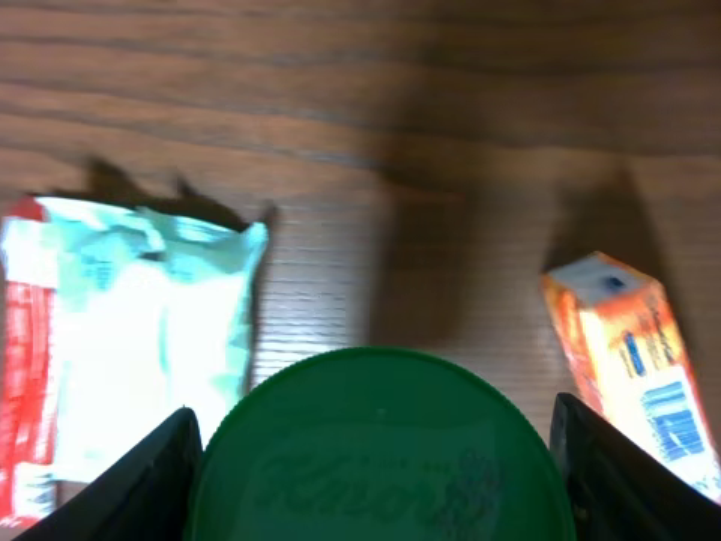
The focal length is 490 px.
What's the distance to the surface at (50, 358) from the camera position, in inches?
7.8 inches
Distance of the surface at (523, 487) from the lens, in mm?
72 millimeters
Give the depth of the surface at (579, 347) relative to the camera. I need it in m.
0.158 meters
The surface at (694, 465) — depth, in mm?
144 millimeters
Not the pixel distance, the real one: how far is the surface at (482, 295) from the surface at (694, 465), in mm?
86 millimeters
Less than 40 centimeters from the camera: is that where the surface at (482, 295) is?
yes
